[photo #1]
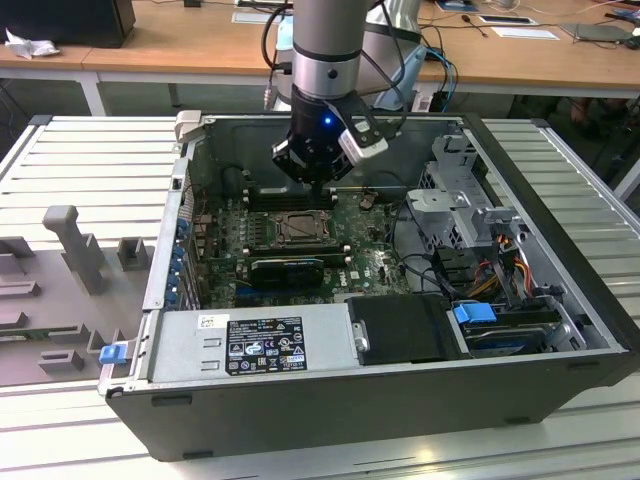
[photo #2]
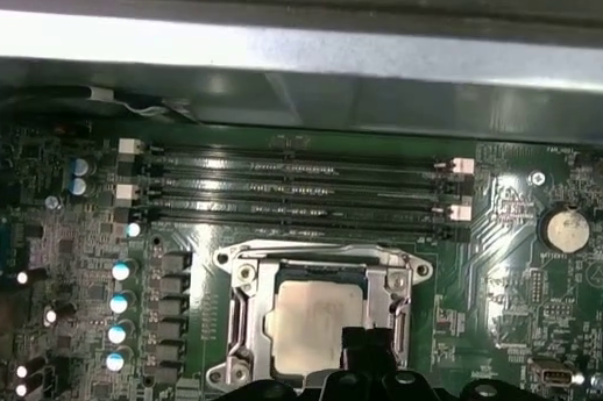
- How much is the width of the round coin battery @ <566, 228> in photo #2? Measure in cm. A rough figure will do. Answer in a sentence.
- It's about 2 centimetres across.
